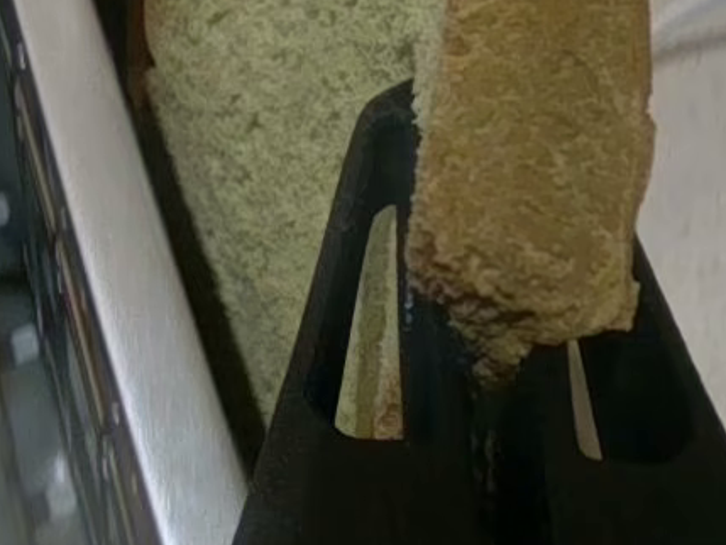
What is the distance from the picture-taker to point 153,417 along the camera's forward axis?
0.134 m

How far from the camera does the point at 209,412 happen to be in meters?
0.137

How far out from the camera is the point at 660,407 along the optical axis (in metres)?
0.085

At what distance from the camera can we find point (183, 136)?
15.5cm

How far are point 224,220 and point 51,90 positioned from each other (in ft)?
0.109

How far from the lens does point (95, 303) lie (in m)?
0.140

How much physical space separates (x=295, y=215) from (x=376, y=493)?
2.35 inches

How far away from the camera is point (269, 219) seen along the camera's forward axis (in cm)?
13.9

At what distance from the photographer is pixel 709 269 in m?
0.376

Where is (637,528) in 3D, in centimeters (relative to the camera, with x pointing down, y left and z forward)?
(1.7, -1.9, 7.7)

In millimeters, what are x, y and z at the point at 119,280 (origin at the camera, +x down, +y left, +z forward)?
(1, 32, 142)

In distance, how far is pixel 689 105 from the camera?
1.352ft

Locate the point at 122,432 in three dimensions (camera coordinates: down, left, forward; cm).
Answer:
(1.9, 2.9, 13.3)

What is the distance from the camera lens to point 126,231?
0.480 feet
